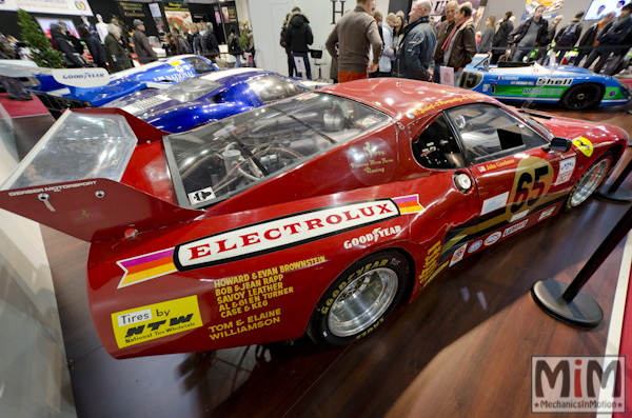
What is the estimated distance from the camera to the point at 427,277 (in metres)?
1.53

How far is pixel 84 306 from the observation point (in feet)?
5.50

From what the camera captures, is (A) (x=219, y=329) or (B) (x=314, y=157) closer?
(A) (x=219, y=329)

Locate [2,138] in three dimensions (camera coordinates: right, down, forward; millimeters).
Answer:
(-4207, -947, 3574)

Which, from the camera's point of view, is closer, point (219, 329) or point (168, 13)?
point (219, 329)

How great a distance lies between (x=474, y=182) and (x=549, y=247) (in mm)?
1226

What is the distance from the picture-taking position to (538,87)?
15.9 ft

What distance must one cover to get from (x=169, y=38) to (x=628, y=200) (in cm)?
1242

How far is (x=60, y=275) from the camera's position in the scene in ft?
6.31

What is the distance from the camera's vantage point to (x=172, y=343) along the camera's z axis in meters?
1.00

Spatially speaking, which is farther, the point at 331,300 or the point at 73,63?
the point at 73,63

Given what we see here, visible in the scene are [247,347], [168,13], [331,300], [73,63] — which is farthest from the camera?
[168,13]

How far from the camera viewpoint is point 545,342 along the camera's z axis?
151 cm

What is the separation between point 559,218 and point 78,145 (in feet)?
11.6

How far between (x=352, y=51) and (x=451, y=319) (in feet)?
12.5

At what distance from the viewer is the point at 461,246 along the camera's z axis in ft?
5.44

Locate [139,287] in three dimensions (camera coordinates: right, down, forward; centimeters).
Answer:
(-62, 28, 94)

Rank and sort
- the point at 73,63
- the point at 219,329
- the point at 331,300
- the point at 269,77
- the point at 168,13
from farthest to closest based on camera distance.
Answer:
the point at 168,13
the point at 73,63
the point at 269,77
the point at 331,300
the point at 219,329

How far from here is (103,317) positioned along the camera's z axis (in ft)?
2.97

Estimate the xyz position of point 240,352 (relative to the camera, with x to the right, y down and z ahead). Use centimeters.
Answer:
(-41, 78, 145)

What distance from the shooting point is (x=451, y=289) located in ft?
5.96

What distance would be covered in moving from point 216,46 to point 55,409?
10.5m

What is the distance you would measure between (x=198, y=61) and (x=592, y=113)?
7908mm
